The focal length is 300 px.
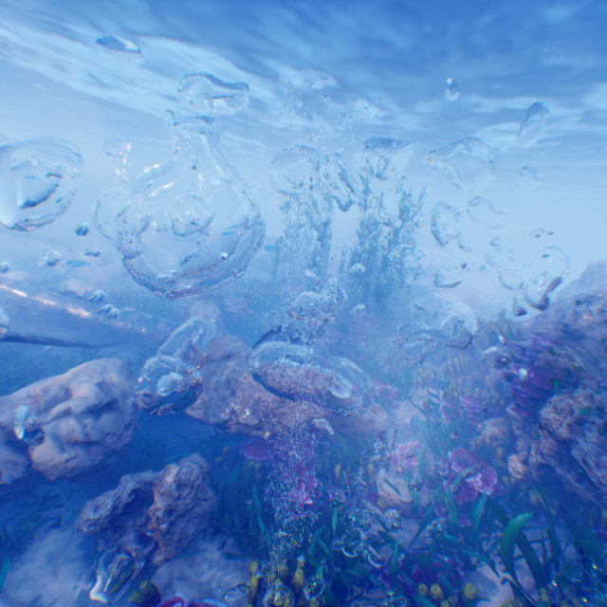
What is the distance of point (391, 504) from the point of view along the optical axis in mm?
6316

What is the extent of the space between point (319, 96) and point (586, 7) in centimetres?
1203

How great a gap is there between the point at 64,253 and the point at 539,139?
35.0 meters

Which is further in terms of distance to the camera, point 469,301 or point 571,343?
point 469,301

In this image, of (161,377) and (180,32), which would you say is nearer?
(161,377)

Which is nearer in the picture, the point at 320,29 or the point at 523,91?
the point at 320,29

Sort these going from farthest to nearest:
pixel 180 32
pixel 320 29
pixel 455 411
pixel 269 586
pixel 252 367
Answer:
pixel 180 32 → pixel 320 29 → pixel 455 411 → pixel 252 367 → pixel 269 586

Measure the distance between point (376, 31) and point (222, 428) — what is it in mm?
14798

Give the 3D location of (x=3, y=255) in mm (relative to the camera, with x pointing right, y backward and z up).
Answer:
(-19117, -19328, 3050)

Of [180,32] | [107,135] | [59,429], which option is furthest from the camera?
[107,135]

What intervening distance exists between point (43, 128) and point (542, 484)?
5411 cm

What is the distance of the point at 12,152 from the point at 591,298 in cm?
3974

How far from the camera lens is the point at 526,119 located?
1773 centimetres

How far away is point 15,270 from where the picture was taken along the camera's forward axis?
61.0 feet

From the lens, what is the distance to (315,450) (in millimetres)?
8359

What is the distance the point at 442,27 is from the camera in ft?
35.2

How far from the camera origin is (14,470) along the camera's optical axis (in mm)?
5605

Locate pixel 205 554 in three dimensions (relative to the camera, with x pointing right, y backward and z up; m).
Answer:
(-1.73, -5.34, -4.41)

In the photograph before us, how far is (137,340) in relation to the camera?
12.4 metres

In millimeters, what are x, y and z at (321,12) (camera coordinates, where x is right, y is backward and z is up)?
(651, -10680, 10229)

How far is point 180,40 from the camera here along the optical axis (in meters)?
13.6

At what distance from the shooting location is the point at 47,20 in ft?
43.3

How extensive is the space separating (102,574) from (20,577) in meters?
1.45
